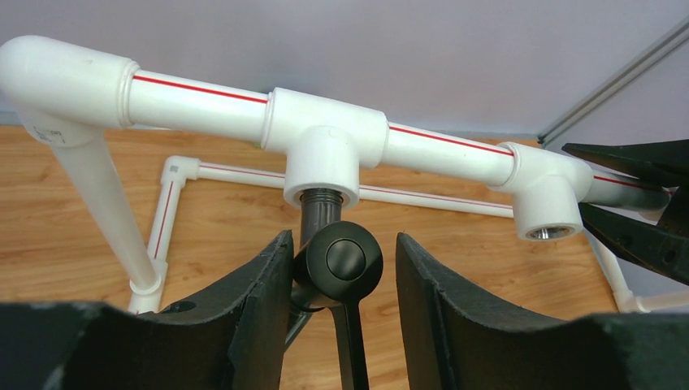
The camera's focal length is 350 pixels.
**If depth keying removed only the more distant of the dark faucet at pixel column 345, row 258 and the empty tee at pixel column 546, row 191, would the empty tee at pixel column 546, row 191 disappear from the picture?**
Yes

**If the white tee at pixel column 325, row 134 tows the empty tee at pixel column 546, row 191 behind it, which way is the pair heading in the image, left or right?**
Left

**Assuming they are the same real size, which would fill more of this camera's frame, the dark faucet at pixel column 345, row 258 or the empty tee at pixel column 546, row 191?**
The dark faucet

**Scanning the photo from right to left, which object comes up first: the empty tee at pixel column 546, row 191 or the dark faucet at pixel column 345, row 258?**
The empty tee

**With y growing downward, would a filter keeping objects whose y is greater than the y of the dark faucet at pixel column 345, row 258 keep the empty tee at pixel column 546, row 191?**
No

